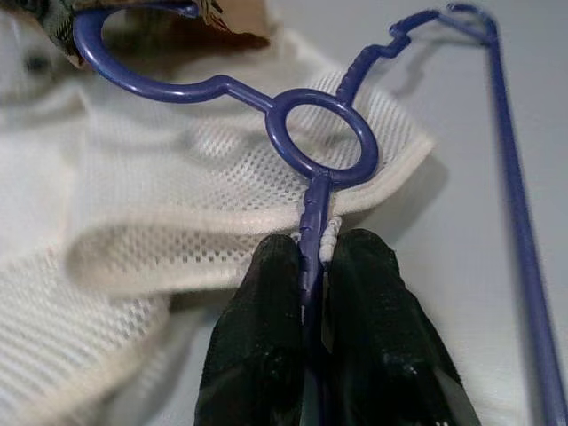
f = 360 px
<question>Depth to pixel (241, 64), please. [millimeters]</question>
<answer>191</answer>
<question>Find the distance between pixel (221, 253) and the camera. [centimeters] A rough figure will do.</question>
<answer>10</answer>
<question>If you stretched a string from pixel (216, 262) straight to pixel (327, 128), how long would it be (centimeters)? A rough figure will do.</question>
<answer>7</answer>
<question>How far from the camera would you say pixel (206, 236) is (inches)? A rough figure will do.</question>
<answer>4</answer>
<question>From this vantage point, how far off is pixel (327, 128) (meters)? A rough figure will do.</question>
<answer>0.13</answer>
